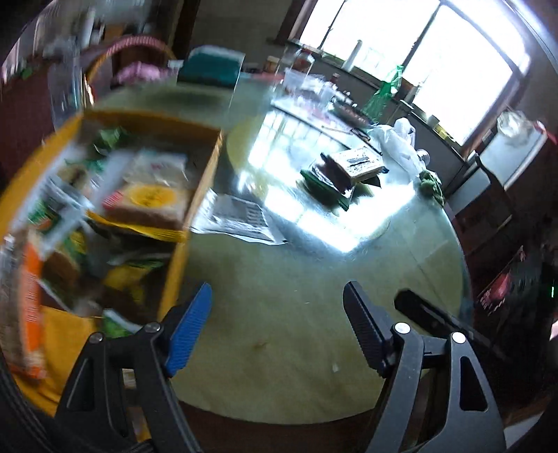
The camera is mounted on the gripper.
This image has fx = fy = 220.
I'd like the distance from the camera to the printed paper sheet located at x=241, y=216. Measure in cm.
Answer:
About 19.9 cm.
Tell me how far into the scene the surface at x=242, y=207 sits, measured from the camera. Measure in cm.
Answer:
20.5 cm from the camera.
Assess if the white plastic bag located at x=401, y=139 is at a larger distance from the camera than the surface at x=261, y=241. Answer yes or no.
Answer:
yes
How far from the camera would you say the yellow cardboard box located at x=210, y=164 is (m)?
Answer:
Around 0.194 m.
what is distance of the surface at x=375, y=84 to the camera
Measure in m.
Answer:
Looks like 1.199 m.
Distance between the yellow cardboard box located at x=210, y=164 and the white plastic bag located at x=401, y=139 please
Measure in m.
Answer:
Close to 0.574 m.
